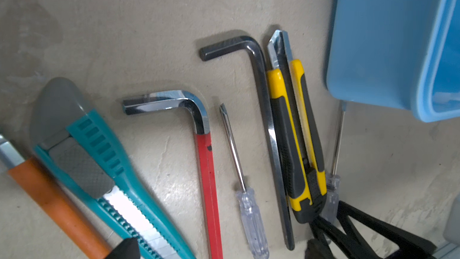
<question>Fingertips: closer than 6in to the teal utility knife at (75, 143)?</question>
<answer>Yep</answer>
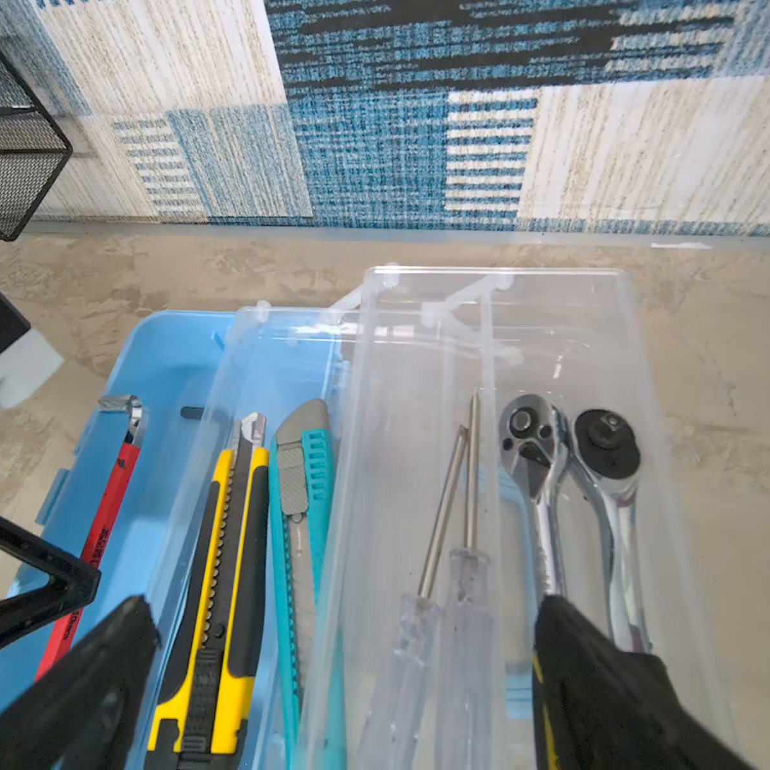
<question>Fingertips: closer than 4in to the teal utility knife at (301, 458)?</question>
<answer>Nope</answer>
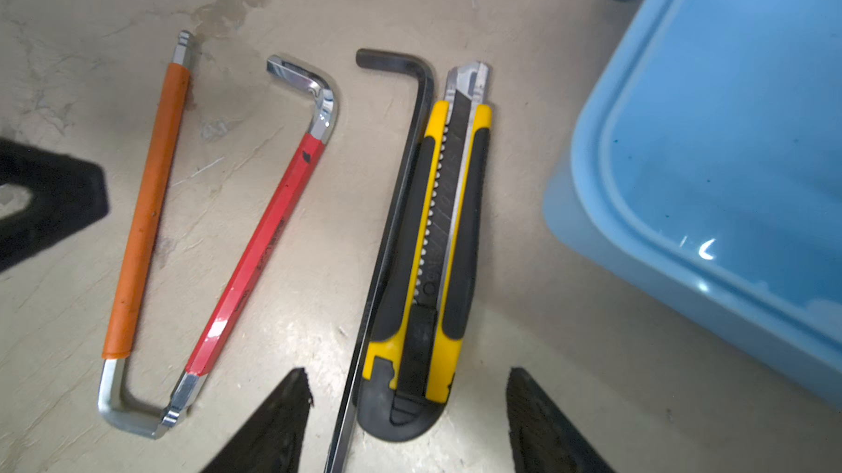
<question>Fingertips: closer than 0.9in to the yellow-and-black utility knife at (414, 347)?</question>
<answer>Nope</answer>
